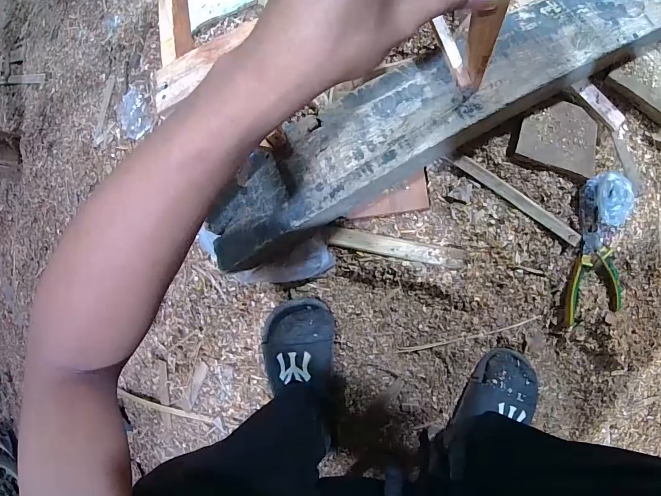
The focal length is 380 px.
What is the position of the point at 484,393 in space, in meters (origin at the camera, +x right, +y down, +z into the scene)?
(0.218, 0.223, 0.509)

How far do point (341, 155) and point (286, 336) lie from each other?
27.3cm

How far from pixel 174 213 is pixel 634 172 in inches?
23.33

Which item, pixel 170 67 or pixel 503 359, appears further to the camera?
pixel 503 359

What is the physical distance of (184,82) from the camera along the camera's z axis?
0.226 m

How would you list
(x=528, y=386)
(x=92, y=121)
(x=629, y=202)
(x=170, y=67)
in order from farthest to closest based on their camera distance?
(x=92, y=121), (x=528, y=386), (x=629, y=202), (x=170, y=67)

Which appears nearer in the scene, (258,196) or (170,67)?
(170,67)

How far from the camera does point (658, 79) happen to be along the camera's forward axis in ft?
1.218

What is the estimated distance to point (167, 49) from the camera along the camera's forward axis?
24.1cm

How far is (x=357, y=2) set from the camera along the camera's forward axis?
14.3 cm

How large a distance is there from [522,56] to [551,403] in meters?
0.536

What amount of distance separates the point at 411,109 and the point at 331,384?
0.409m

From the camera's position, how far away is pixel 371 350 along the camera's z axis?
0.567 meters

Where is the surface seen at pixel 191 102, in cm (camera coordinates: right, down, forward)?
(-7.3, -6.9, 17.3)

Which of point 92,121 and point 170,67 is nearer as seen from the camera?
point 170,67

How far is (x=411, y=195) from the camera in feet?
1.645

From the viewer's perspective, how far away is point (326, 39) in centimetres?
15.1

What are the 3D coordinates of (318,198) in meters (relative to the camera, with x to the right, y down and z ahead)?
(-0.014, -0.058, 0.455)

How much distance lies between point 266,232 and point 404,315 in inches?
9.10

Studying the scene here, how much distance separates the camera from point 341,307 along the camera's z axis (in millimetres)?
572

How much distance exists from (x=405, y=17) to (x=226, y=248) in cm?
40.0

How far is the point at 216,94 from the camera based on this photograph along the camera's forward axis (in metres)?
0.166

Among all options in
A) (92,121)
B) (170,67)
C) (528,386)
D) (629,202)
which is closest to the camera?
(170,67)
